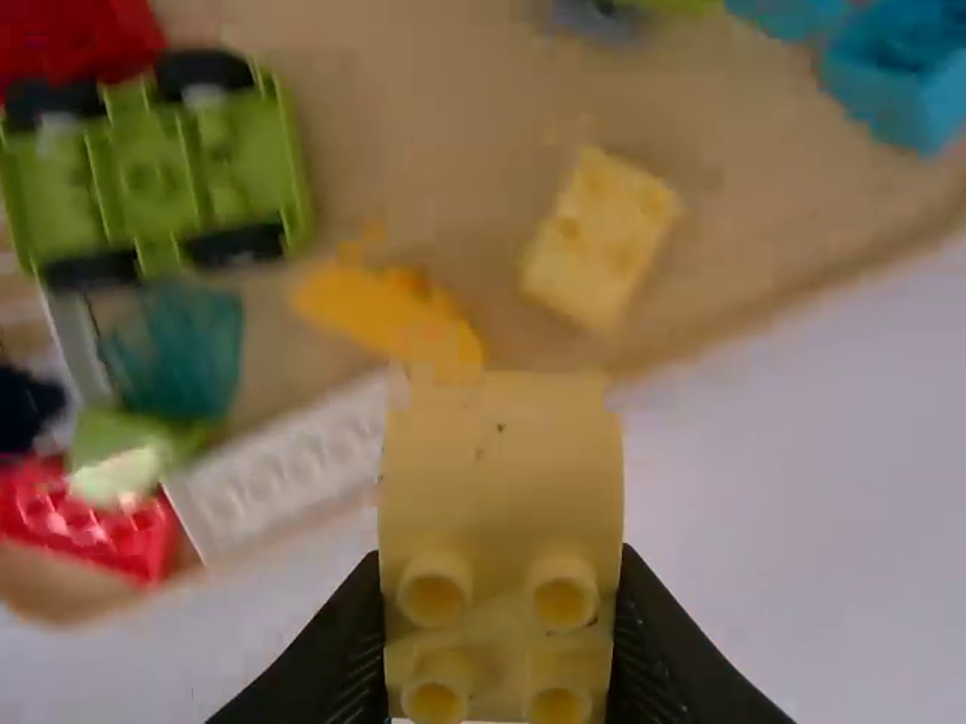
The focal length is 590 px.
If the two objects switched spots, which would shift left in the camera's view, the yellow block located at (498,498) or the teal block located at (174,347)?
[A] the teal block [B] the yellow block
[B] the yellow block
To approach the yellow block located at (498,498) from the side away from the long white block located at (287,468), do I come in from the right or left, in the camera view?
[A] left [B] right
[B] right
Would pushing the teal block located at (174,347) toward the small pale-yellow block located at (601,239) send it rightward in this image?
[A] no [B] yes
[B] yes
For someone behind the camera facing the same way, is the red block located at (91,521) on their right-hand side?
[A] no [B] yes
[A] no
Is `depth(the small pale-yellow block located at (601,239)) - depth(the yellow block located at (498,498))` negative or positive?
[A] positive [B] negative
[A] positive
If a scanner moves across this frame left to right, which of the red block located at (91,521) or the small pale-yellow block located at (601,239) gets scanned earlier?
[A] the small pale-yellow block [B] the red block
[B] the red block
